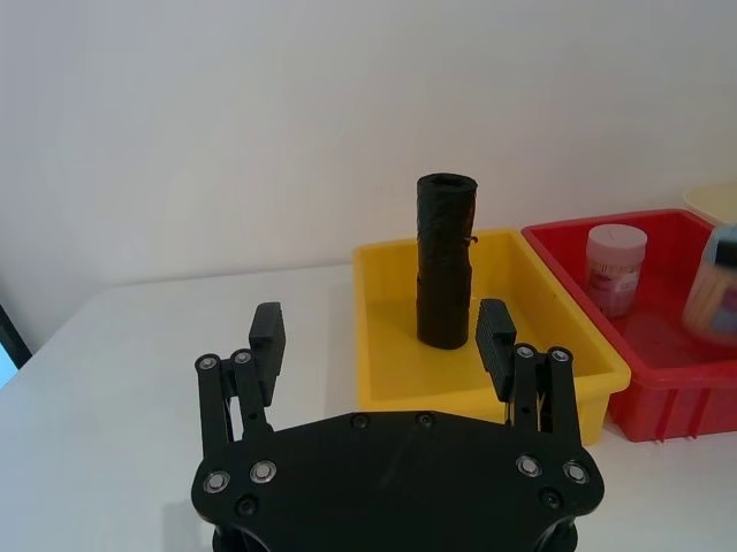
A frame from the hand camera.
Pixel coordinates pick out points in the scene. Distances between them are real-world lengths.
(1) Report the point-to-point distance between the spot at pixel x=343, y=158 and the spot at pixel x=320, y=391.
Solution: 261 millimeters
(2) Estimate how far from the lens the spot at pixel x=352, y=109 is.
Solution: 487 millimeters
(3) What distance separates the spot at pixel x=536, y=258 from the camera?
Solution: 426 millimeters
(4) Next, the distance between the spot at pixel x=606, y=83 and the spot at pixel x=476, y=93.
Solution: 149 millimeters
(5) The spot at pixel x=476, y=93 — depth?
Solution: 490 millimeters
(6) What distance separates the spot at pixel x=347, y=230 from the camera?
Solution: 553 millimeters
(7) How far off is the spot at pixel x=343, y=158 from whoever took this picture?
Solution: 512 millimeters
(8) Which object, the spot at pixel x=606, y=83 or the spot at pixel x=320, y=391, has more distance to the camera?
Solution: The spot at pixel x=606, y=83
